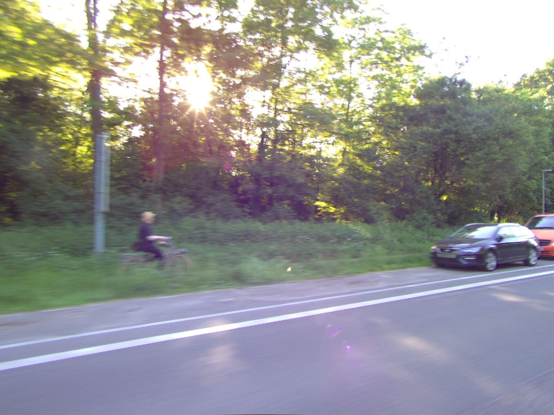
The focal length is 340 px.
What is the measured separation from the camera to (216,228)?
550 inches

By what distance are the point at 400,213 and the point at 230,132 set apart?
12.5m

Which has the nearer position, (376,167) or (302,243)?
(302,243)

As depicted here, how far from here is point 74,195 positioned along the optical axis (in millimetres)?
15875

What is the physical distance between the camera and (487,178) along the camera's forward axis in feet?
69.4

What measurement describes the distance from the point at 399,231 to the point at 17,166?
19487 mm

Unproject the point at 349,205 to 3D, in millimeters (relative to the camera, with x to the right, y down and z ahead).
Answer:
(4401, -110, 20833)

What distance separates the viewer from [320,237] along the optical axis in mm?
16258

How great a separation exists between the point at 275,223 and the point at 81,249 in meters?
7.81

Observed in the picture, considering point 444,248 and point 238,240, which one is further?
point 238,240

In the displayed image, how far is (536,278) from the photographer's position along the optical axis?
862 cm

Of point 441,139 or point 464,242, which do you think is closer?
point 464,242

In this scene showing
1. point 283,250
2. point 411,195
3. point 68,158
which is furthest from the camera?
point 68,158

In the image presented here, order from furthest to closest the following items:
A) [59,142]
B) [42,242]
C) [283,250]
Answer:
[59,142] → [283,250] → [42,242]

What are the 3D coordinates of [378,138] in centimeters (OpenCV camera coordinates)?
(770, -499, 2612)

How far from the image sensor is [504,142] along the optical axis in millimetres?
19145

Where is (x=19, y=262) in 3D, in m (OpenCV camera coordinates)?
(-7.09, 1.45, 9.10)

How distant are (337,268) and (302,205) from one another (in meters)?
15.9

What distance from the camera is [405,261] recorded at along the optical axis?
11800mm

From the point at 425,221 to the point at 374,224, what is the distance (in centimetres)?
446

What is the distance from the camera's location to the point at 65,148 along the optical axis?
89.2 ft

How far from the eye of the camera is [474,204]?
23.8 meters

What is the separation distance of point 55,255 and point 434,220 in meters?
22.0
